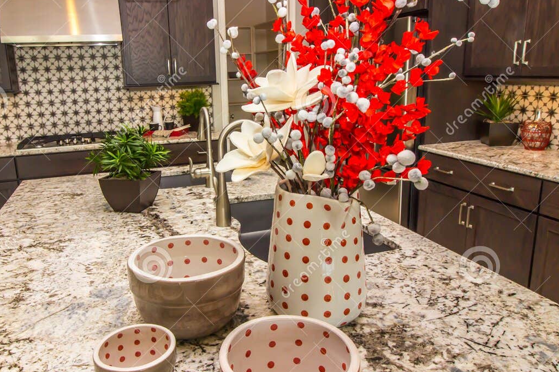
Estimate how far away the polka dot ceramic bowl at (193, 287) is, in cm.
85.5
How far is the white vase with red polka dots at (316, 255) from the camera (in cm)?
87.3
